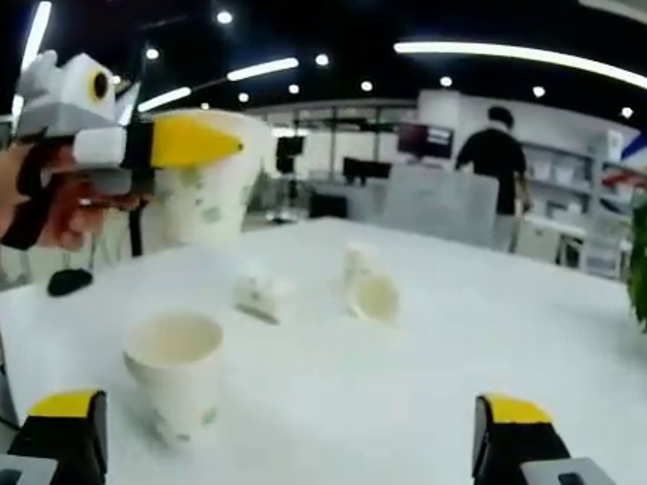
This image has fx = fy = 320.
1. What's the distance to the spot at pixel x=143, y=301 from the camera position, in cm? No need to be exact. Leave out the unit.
44
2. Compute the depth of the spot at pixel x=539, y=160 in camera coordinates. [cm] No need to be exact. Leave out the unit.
398
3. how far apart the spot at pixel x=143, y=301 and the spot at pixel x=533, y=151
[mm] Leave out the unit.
5296
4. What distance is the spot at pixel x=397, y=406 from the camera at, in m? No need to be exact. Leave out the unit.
0.27
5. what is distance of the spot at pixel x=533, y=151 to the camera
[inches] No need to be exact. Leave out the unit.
158
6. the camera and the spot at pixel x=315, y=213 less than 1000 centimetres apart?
Yes.
